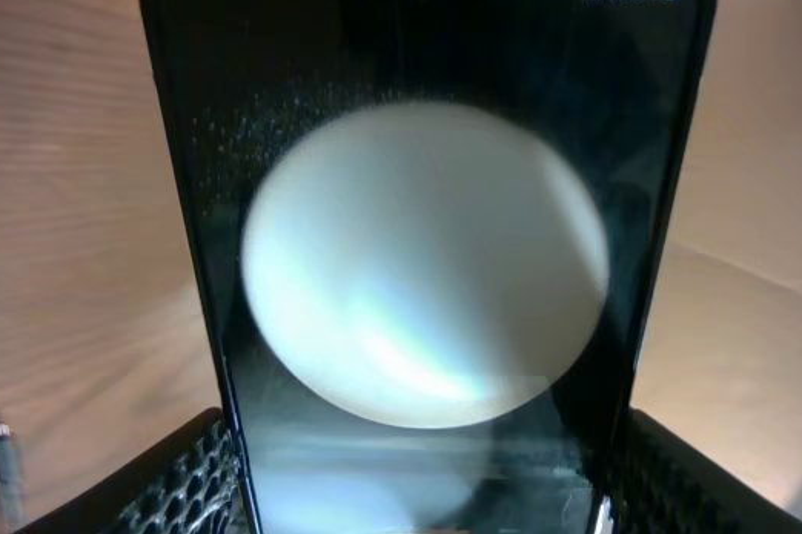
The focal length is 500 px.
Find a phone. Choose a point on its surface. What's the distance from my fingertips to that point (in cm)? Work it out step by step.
Where the fingertips would meet: at (421, 436), depth: about 9.5 cm
Phone: at (567, 60), depth: about 6.4 cm
Ahead = object depth - fingertip depth = 6.4 - 9.5 = -3.1 cm
Right of the fingertips: about 1.9 cm
Down from the fingertips: about -6.0 cm
Distance = sqrt(ahead^2 + right^2 + down^2) = sqrt((-3.1)^2 + 1.9^2 + (-6.0)^2) = 7.0 cm
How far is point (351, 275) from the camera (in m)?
0.08
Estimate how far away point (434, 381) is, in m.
0.08
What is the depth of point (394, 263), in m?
0.07
